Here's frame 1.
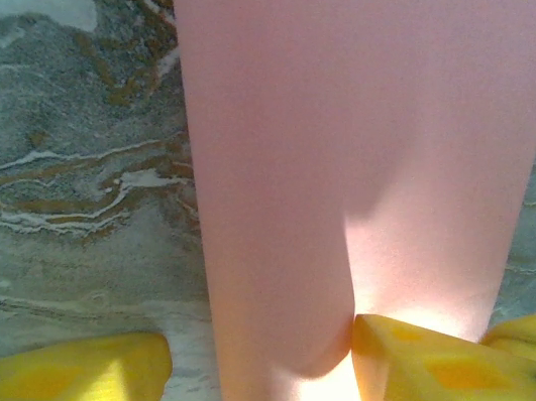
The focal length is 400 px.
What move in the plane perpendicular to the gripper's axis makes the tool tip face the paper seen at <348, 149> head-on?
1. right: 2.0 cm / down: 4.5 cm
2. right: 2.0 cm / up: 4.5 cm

2. right: 2.0 cm / up: 4.5 cm

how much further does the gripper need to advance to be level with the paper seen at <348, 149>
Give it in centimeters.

0.6 cm

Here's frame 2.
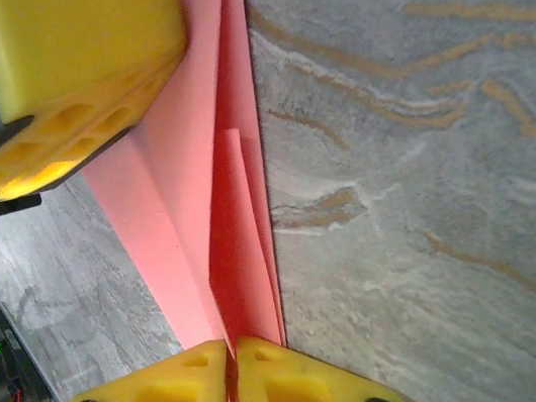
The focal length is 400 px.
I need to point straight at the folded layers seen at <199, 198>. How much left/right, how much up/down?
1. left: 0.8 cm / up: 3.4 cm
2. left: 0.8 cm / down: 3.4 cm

1. left: 0.8 cm / up: 3.4 cm

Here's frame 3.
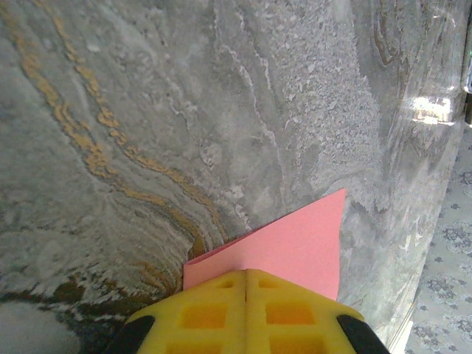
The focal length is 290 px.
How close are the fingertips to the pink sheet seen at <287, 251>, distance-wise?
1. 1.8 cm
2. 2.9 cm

2. 2.9 cm

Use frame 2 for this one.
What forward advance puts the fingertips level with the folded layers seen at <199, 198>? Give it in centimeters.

1.7 cm

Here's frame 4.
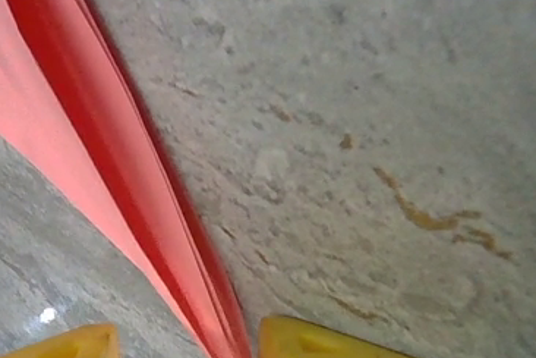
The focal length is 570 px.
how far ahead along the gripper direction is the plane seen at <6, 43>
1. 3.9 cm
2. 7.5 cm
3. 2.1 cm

1. 3.9 cm

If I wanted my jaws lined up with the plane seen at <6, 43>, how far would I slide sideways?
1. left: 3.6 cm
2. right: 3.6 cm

1. left: 3.6 cm

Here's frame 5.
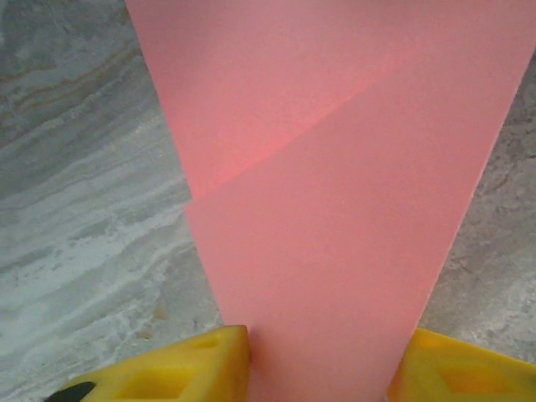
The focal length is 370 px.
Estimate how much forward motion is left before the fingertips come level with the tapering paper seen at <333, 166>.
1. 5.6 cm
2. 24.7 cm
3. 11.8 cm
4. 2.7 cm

4. 2.7 cm

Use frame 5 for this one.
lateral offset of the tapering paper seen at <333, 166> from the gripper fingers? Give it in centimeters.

right: 0.5 cm

